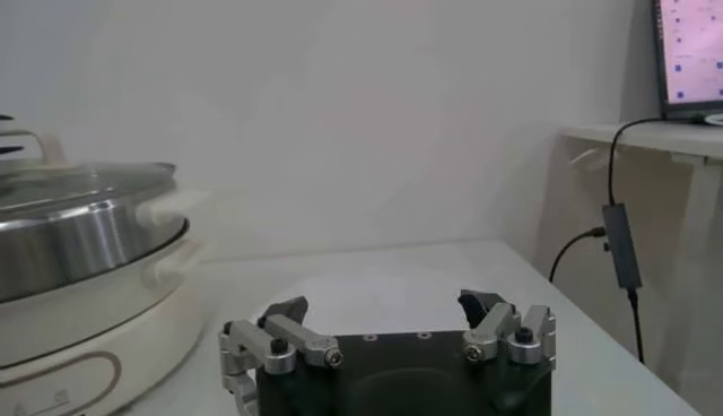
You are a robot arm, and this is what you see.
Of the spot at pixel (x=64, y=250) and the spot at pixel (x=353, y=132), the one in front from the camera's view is the spot at pixel (x=64, y=250).
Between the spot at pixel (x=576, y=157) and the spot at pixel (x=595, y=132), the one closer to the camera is the spot at pixel (x=595, y=132).
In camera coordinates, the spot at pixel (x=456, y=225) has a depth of 30.1 in.
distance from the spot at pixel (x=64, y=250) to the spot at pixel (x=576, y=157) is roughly 31.2 in
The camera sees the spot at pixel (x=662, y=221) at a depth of 25.5 in.
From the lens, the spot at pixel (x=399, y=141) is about 27.9 in away.
